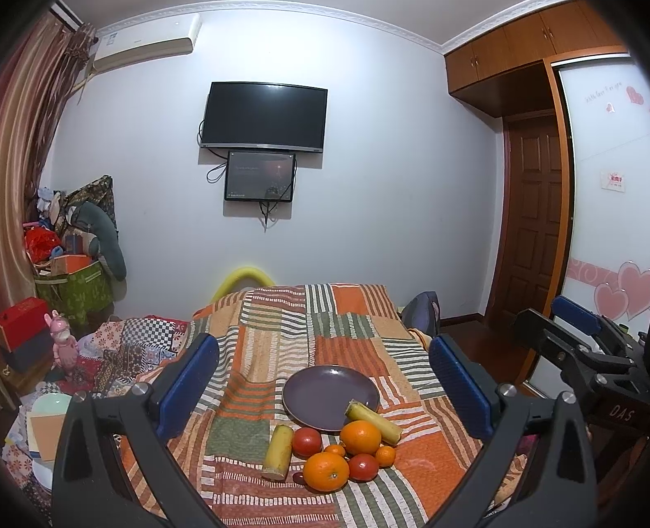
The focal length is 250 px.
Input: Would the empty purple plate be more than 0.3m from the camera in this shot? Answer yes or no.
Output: Yes.
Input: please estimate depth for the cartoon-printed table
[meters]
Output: No cartoon-printed table visible.
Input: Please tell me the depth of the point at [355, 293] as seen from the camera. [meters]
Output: 0.95m.
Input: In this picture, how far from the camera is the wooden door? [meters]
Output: 1.61m.
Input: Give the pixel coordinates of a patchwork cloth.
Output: [348, 327]
